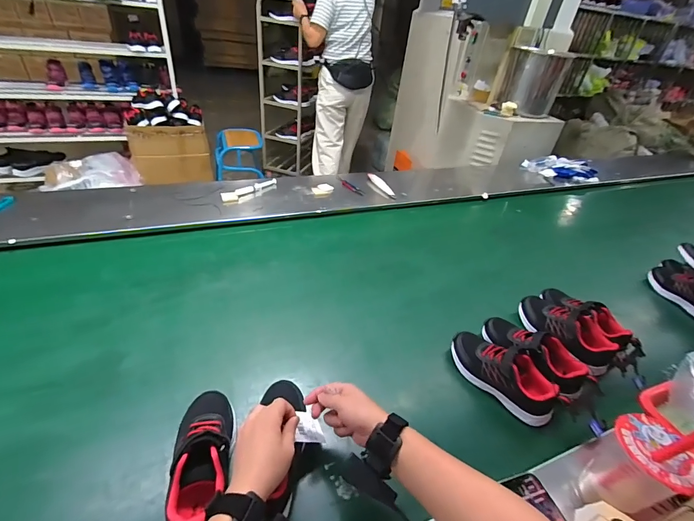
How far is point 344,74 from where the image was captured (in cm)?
181.1

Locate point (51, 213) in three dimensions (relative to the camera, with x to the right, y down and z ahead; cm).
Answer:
(-73.2, -11.7, 86.1)

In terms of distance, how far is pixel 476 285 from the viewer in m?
0.829

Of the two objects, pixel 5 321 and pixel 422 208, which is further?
pixel 422 208

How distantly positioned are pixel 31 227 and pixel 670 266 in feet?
5.264

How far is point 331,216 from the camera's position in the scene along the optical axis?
3.363 ft

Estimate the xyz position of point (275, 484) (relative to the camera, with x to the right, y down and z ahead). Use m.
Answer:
(-0.079, 0.246, 0.382)

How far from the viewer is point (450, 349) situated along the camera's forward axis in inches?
26.59

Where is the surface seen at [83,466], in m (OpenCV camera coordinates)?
(-0.353, 0.275, 0.466)

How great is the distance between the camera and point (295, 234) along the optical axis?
951 millimetres

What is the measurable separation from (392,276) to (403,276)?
2.7 cm

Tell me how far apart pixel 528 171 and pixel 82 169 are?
2242 mm

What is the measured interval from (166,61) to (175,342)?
1.892m

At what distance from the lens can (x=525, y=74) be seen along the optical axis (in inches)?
54.56

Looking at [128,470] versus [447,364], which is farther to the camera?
[447,364]

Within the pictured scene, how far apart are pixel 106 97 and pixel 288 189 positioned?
5.484 feet

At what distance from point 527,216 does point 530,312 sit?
2.261 feet

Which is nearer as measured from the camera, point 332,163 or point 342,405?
point 342,405

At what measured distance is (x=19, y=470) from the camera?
17.64 inches

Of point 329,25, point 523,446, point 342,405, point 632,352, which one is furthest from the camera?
point 329,25

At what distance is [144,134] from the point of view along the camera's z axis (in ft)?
5.749

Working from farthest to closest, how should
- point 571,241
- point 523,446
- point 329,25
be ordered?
point 329,25, point 571,241, point 523,446

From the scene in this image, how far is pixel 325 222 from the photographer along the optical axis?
100.7 cm
